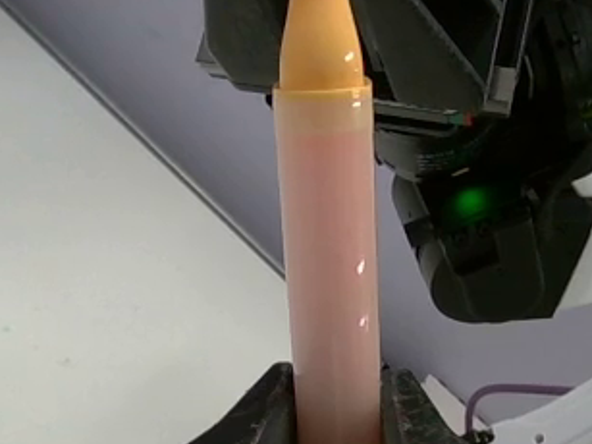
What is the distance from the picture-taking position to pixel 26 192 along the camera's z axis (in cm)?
63.5

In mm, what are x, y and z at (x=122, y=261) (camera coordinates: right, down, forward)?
(-143, 34, 644)

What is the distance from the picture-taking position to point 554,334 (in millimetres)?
756

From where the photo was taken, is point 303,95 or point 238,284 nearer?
point 303,95

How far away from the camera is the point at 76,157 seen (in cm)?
71.4

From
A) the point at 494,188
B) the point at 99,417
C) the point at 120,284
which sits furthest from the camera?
the point at 120,284

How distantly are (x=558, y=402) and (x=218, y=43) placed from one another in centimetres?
39.5

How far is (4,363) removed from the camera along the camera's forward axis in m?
0.496

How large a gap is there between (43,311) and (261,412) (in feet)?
1.548

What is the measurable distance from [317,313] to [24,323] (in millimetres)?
459

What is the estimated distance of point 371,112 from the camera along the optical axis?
0.112 meters

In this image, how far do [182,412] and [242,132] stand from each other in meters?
0.359

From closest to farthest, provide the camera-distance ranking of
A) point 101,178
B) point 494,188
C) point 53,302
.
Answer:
point 494,188 < point 53,302 < point 101,178

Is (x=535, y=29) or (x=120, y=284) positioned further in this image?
(x=120, y=284)

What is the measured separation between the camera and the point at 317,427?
0.109 metres

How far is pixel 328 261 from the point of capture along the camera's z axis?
113 mm

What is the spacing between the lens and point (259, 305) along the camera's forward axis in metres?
0.719

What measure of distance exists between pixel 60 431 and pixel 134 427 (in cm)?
5.4

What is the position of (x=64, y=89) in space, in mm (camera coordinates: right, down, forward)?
(-227, -128, 787)

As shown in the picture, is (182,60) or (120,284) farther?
(182,60)

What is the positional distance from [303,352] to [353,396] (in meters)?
0.011

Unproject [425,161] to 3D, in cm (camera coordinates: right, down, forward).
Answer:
(4.7, -2.1, 27.2)

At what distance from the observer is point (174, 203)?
2.498 ft
